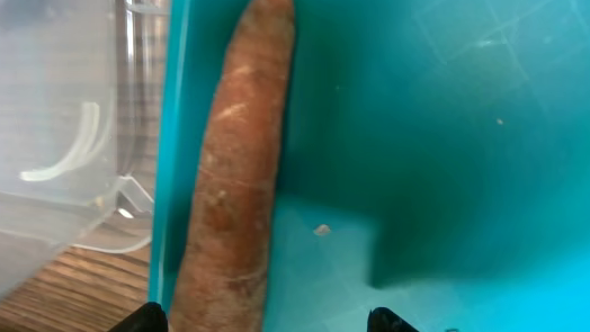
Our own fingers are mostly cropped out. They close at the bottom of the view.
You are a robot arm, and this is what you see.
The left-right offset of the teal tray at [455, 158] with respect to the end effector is 0.048 meters to the right.
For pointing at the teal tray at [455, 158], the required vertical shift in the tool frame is up.
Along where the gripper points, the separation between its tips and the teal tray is 0.016 meters.
